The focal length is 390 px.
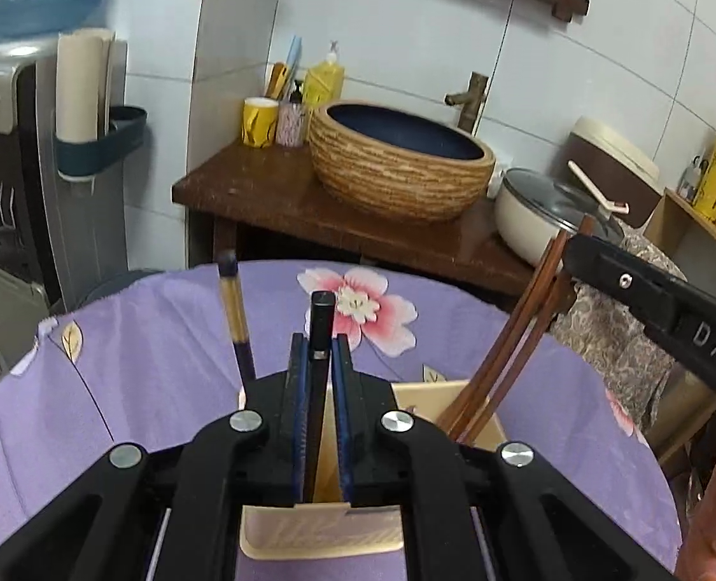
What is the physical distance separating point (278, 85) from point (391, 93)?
11.68 inches

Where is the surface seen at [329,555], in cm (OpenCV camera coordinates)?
(-1.6, 21.0, 25.6)

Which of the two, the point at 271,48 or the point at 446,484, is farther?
the point at 271,48

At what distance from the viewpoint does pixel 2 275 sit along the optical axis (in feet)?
1.782

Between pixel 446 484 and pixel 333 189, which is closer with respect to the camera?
pixel 446 484

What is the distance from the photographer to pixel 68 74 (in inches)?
14.51

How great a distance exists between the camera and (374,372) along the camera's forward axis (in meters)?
0.418

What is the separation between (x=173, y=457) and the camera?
67 mm

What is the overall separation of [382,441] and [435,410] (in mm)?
169

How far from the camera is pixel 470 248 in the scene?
706mm

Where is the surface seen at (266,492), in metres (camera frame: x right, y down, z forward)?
(-0.016, 0.039, 0.066)

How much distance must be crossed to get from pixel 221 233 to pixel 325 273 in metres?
0.298

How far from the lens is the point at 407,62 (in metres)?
0.872

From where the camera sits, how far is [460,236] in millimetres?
736

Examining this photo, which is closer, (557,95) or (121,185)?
(121,185)

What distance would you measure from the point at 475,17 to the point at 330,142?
565 millimetres

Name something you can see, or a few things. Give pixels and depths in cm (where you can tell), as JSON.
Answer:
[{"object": "water dispenser", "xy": [19, 138]}, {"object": "black chopstick", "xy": [321, 316], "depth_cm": 12.2}, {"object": "pale band", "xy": [233, 316]}]

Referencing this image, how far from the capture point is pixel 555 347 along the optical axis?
51.0cm
